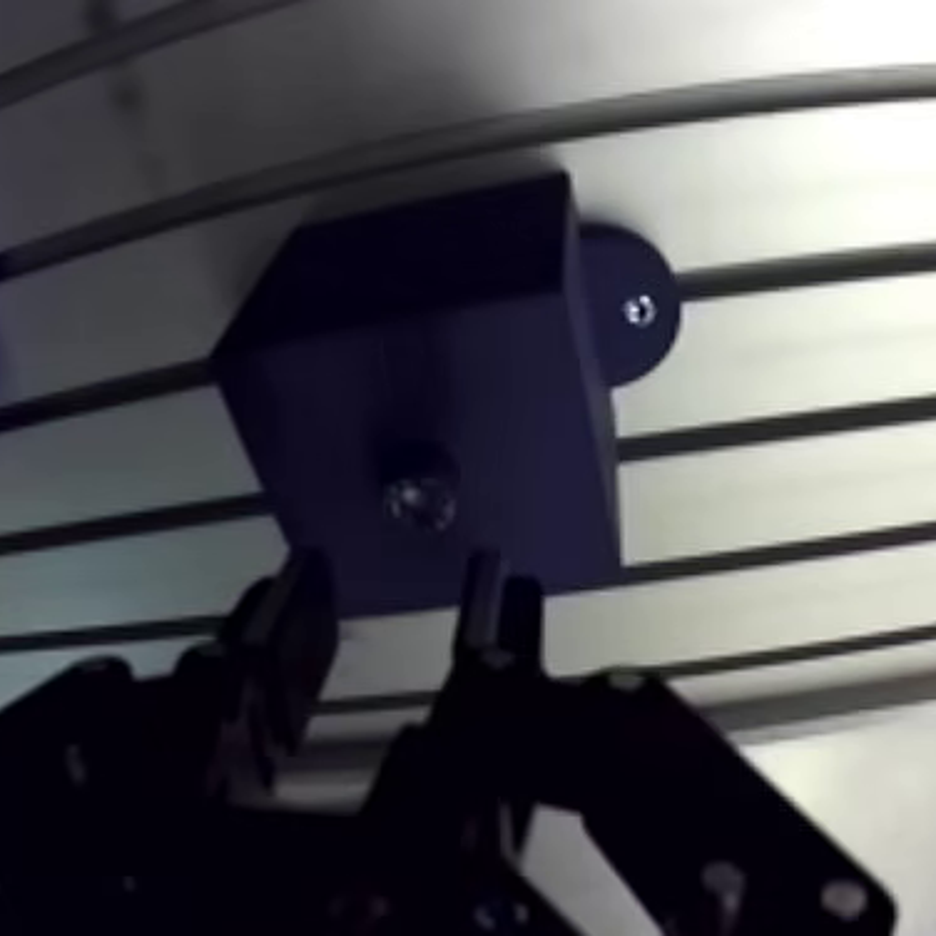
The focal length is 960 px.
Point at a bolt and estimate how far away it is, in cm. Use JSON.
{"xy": [641, 307], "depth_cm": 24.0}
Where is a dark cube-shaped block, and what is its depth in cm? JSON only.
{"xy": [402, 354], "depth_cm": 18.4}
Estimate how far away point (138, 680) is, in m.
0.126
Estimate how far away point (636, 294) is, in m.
0.238
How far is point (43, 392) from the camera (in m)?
0.268
